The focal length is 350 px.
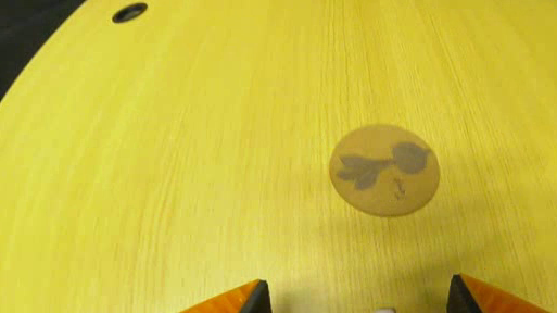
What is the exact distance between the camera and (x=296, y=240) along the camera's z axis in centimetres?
25.4

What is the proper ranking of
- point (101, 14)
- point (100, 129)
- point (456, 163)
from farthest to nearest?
1. point (101, 14)
2. point (100, 129)
3. point (456, 163)

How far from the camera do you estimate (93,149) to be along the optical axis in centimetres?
34.0

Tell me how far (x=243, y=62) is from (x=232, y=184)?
7.28 inches

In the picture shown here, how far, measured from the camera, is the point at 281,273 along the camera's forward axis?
238 millimetres

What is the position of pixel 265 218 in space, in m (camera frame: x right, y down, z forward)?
(-0.012, 0.056, 0.273)

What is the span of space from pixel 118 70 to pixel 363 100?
0.317 m

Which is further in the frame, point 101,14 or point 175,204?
point 101,14

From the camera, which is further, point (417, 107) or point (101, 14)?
point (101, 14)

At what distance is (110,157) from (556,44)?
1.998 ft

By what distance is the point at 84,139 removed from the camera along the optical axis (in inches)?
13.72

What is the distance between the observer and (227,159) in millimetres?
318

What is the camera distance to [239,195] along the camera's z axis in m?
0.292

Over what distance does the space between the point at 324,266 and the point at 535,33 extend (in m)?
0.485

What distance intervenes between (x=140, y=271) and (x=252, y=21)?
1.262 feet

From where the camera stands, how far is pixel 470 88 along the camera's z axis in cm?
32.4

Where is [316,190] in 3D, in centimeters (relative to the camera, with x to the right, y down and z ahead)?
(3.0, 3.2, 27.9)

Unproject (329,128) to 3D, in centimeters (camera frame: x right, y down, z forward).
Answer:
(4.7, -2.9, 31.9)

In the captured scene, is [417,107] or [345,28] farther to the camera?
[345,28]

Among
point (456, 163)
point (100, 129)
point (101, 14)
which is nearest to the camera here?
point (456, 163)

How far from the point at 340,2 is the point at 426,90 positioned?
0.244m

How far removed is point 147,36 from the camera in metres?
0.459

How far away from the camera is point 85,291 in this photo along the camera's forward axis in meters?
0.243
